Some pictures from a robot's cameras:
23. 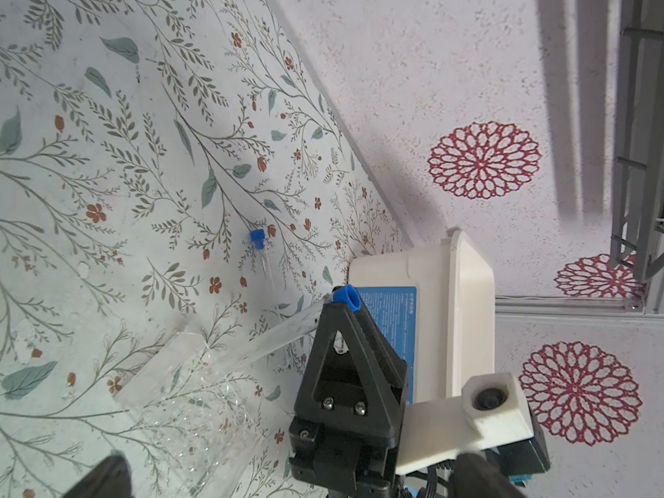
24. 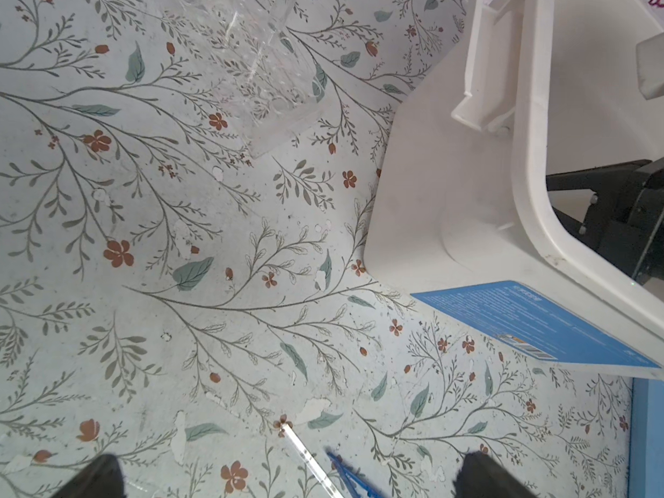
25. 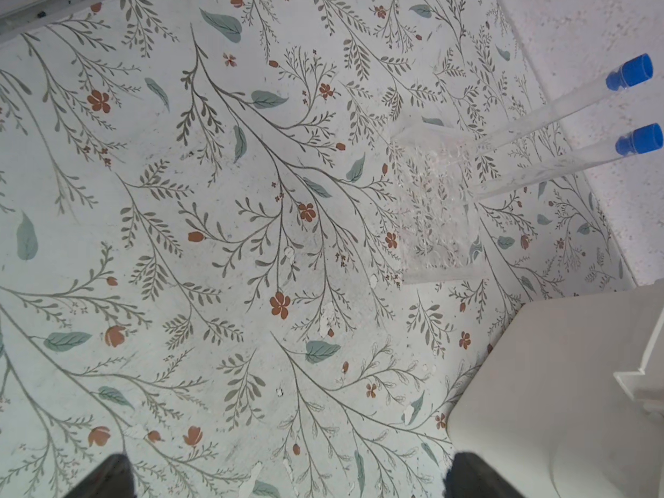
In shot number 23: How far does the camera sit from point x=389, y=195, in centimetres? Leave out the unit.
73.5
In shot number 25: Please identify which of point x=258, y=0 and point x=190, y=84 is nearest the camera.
point x=190, y=84
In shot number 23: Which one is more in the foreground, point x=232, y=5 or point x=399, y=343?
point x=232, y=5
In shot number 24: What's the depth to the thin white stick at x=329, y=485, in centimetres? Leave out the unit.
27.0
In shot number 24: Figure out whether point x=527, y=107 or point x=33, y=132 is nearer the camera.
point x=527, y=107
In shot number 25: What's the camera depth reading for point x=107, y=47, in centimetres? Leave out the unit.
23.6
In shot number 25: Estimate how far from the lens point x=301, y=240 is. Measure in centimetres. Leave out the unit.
29.4
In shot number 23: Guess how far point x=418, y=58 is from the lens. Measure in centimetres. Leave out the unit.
52.7
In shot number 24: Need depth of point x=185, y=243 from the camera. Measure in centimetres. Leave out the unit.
25.5
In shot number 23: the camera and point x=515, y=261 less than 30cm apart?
no
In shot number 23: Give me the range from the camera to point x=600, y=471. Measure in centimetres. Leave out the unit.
74.2
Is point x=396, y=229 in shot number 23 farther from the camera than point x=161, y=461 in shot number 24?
yes
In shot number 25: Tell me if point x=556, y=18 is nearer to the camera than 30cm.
no
